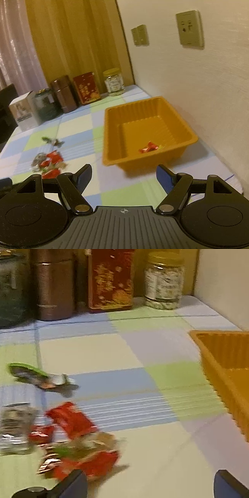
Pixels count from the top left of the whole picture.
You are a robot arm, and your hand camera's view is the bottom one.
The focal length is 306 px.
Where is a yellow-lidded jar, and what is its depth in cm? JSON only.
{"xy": [164, 281], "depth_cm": 70.7}
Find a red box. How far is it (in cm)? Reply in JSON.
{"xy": [110, 277], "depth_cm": 65.9}
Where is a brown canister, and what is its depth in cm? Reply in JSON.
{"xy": [53, 277], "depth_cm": 60.6}
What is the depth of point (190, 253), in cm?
79.0
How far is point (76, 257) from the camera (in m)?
0.62
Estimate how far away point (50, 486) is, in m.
0.31
